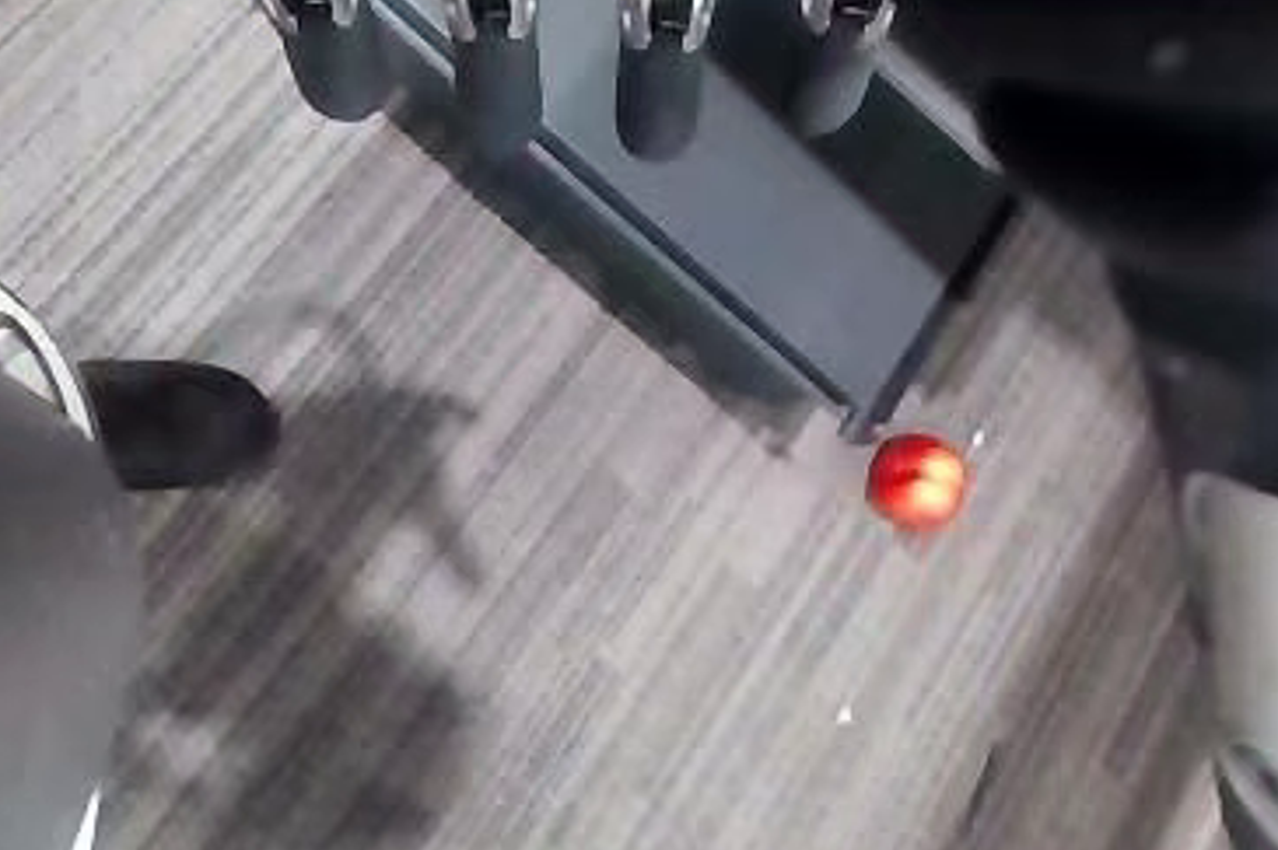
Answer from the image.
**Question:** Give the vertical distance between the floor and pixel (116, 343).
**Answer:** approximately 0.0 centimetres

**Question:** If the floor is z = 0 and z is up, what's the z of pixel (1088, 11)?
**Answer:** approximately 56.7 centimetres

